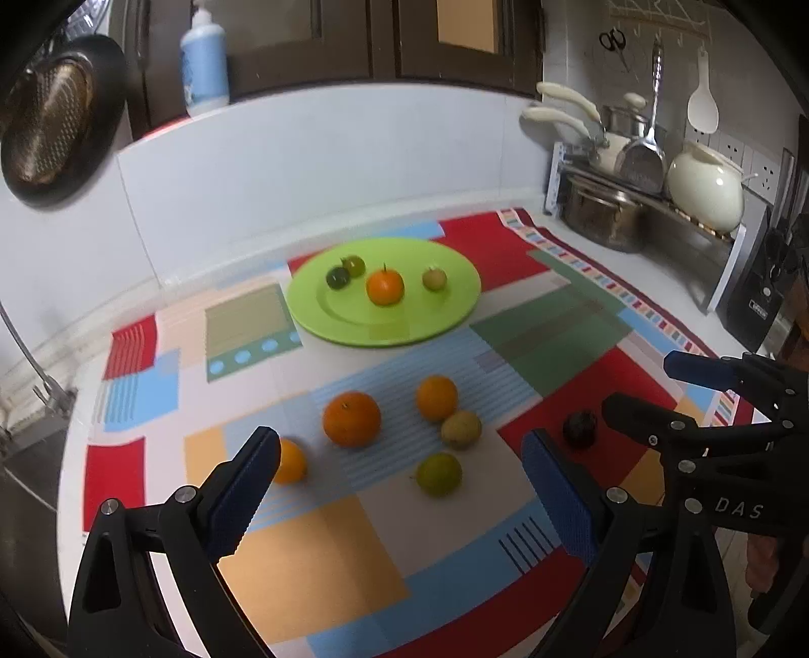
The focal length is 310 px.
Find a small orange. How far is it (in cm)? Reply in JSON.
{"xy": [289, 461], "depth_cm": 18.0}
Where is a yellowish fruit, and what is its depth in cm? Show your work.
Position in the image: (460, 429)
Edge pixels: (444, 443), (479, 417)
Apparent span = √((479 − 444)² + (443 − 417)²) = 44 px
True span ≈ 2.9 cm
Depth = focal length × true span / apparent span = 310 × 2.9 / 44 = 20.4 cm
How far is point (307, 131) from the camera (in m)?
0.309
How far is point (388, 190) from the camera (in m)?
0.417
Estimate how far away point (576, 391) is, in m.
0.241
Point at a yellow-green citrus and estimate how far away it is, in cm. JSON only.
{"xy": [438, 473], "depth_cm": 17.7}
